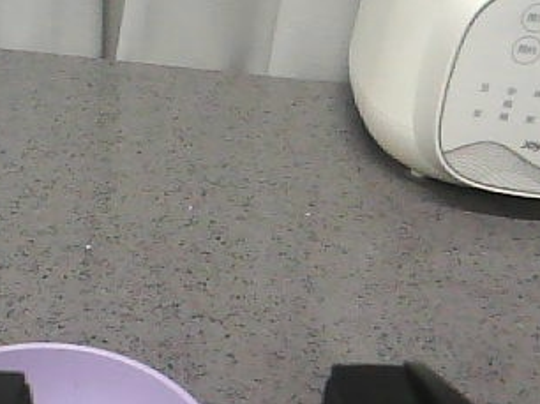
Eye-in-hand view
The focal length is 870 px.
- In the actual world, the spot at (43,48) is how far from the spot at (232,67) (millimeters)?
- Looks like 154 mm.
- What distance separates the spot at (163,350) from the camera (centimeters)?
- The spot at (163,350) sits about 42.4 cm away.
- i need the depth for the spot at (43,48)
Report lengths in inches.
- It's roughly 27.3 in from the lens.
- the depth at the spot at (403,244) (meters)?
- The camera is 0.532 m from the spot at (403,244).
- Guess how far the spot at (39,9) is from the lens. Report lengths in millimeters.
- 677 mm from the camera.
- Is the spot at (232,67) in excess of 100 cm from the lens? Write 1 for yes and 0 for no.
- 0
